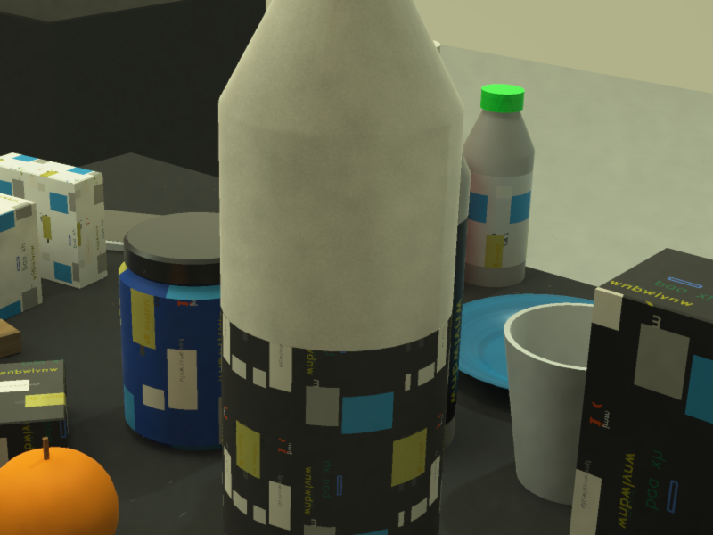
Answer this for the image: the point at (338, 415) closer to the camera than the jar at (173, 330)? Reply YES or NO. -> YES.
ok so the box at (61, 216) and the point at (199, 359), which one is further away from the camera in this shot -> box at (61, 216)
How far from the camera would you say the bottle at (498, 189) is (cm)? -> 88.5
